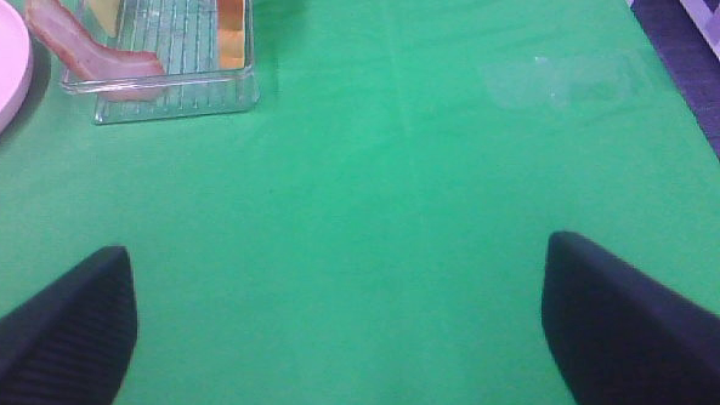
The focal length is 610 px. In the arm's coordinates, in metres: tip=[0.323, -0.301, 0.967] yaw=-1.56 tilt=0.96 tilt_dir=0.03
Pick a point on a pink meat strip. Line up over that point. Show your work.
Pink meat strip: at (52, 23)
Spot straight below the gripper: below the image
Error right in the image ≈ -0.187 m
Error up in the image ≈ 0.249 m
Image right, in the arm's axes = (cos(yaw), sin(yaw)) = (cos(-1.56), sin(-1.56)) = (0.011, -1.000)
Image up, in the arm's axes = (-sin(yaw), cos(yaw)) = (1.000, 0.011)
Move = error right · image right + error up · image up = -0.187 · (0.011, -1.000) + 0.249 · (1.000, 0.011) = (0.247, 0.190) m
Target = tip + move = (0.323, -0.301) + (0.247, 0.190) = (0.570, -0.111) m
Distance to move = √(0.247² + 0.190²) = 0.312 m
Lined up already (within 0.02 m)? 0.312 ≥ 0.02, so no
